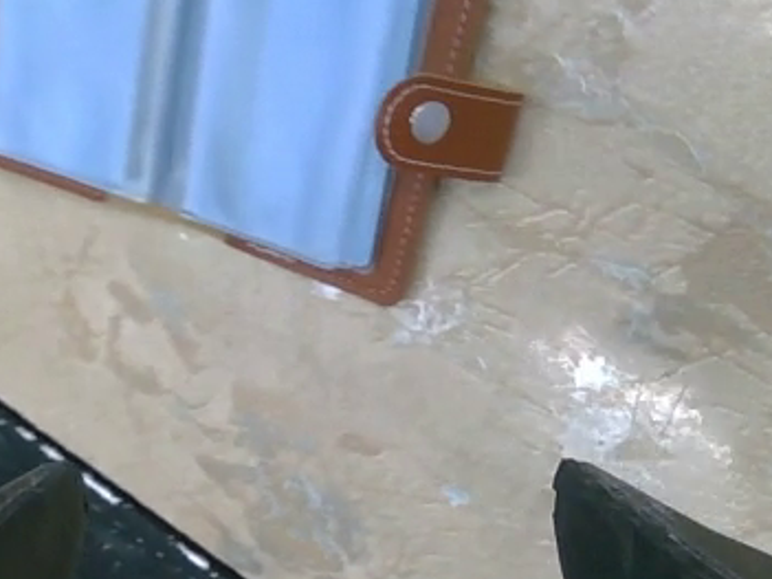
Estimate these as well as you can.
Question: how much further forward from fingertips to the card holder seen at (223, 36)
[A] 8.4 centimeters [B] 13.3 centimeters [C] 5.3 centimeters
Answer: [B] 13.3 centimeters

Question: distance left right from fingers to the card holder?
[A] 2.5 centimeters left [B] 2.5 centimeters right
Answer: [A] 2.5 centimeters left

